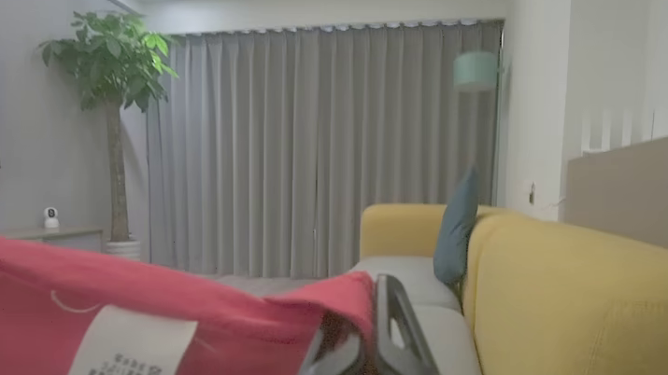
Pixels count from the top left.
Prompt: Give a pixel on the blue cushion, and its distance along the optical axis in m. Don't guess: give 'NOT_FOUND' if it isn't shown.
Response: [455, 241], 1.81 m

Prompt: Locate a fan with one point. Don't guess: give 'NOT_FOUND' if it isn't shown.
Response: NOT_FOUND

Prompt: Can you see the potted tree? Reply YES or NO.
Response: YES

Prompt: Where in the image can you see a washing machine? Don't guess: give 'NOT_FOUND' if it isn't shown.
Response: NOT_FOUND

